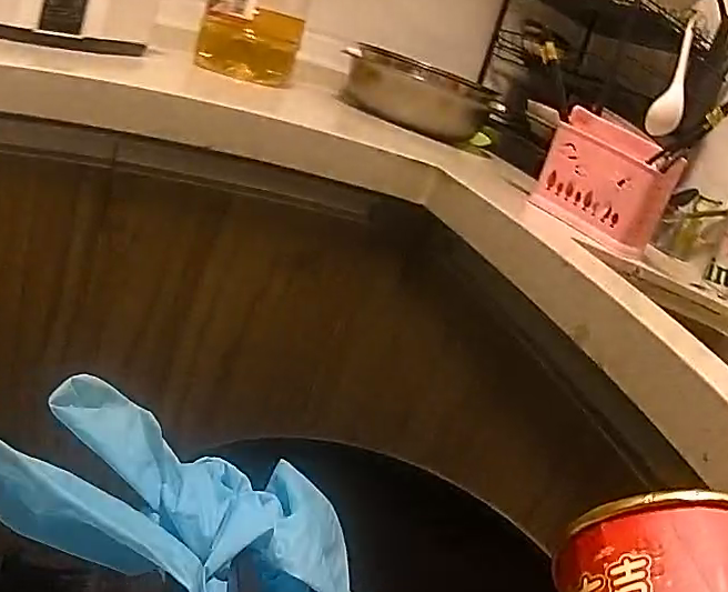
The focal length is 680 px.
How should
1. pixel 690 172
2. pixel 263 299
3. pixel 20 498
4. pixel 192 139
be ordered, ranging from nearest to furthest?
pixel 20 498 < pixel 192 139 < pixel 263 299 < pixel 690 172

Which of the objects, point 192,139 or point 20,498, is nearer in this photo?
point 20,498

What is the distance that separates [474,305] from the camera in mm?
691

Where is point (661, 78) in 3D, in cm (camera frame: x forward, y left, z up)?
(110.0, -54.1, 39.5)

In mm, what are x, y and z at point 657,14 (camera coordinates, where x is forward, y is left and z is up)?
(967, -486, 456)

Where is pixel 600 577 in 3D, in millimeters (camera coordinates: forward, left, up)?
(148, -60, -63)

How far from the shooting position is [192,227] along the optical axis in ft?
2.349

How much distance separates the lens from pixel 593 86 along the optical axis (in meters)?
1.099

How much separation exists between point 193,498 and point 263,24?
37.53 inches

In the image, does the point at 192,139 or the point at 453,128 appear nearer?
the point at 192,139

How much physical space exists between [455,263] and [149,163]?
334mm

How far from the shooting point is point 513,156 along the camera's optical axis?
1254mm

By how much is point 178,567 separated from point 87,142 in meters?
0.618

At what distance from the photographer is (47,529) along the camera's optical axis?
0.340 ft

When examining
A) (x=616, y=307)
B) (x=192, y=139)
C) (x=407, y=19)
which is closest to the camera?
(x=616, y=307)

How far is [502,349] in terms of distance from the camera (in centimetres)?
63.6

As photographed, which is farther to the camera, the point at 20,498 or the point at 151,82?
the point at 151,82

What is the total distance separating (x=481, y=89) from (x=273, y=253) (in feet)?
1.744

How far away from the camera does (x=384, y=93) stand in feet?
3.545

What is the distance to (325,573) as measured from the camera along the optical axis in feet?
0.391

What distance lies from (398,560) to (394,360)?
473mm

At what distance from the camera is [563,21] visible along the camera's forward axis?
4.278 ft

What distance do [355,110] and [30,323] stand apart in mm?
644
